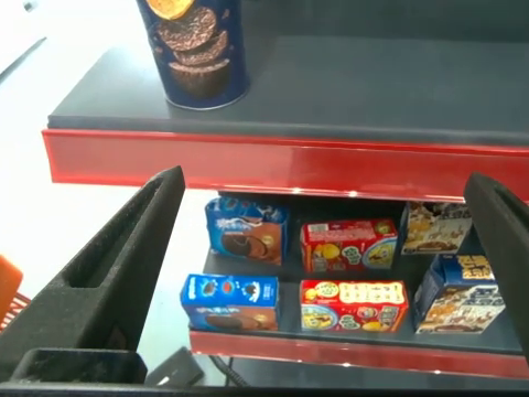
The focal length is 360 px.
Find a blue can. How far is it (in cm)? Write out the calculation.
Pixel: (193, 27)
Edges: (154, 56), (244, 47)
Apparent size = sqrt((244 - 154)^2 + (56 - 47)^2) = 90 px
True size: about 5.9 cm
Distance = focal length * true size / apparent size = 360 * 5.9 / 90 = 23.6 cm
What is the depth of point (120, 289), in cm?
8.3
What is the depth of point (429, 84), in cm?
27.4
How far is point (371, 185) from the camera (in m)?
0.25
